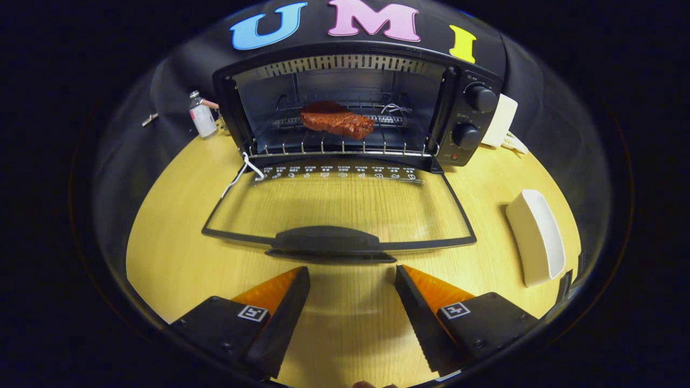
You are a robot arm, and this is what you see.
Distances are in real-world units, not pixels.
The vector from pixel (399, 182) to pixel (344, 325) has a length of 195 mm.
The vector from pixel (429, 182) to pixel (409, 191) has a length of 41 mm.
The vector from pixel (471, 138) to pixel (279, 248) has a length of 248 mm.
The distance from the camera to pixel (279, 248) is 147 mm.
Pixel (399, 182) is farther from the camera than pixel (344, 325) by 109 mm.
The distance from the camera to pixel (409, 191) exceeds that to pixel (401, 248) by 68 mm.
